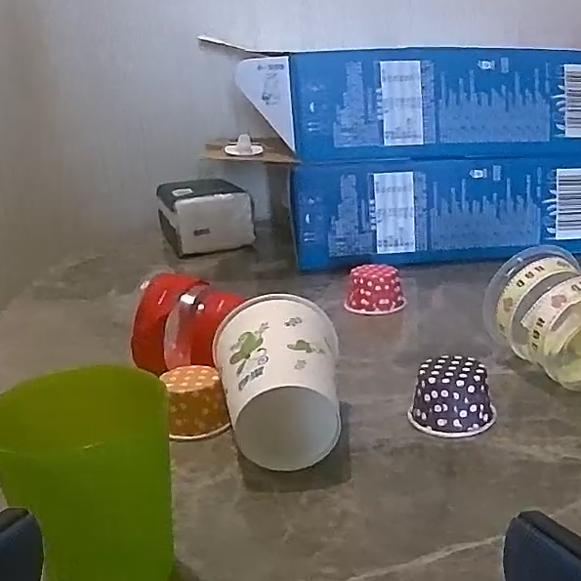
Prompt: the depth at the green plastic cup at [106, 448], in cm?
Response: 24.0 cm.

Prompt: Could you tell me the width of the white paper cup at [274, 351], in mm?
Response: 55 mm.

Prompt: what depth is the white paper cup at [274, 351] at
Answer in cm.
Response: 36.0 cm.

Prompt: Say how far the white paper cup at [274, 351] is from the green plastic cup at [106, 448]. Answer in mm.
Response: 136 mm.

